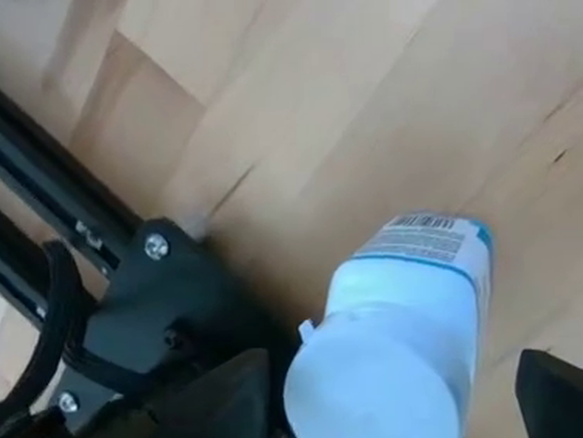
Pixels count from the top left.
How far are the gripper fingertips from the white bottle? -> 0.8 cm away.
